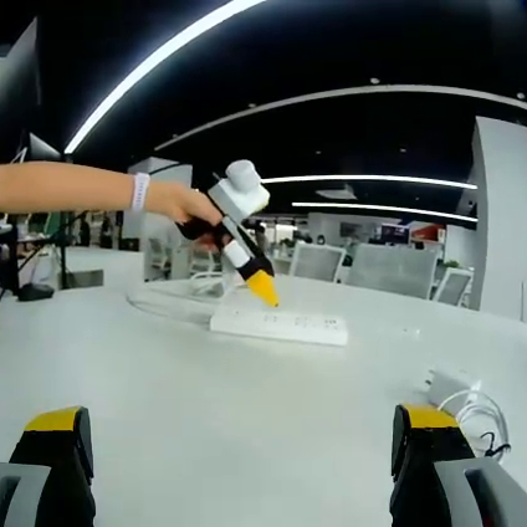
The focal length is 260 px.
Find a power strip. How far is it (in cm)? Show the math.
Position in the image: (280, 323)
Edge pixels: (212, 318), (346, 331)
Size in pixels = √((346 − 212)² + (331 − 318)²) = 135 px
Physical size ≈ 20.6 cm
Distance from the camera = focal length × physical size / size in pixels = 260 × 20.6 / 135 = 39.7 cm
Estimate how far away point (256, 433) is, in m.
0.178
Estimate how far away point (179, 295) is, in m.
0.622
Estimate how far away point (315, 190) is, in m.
5.088
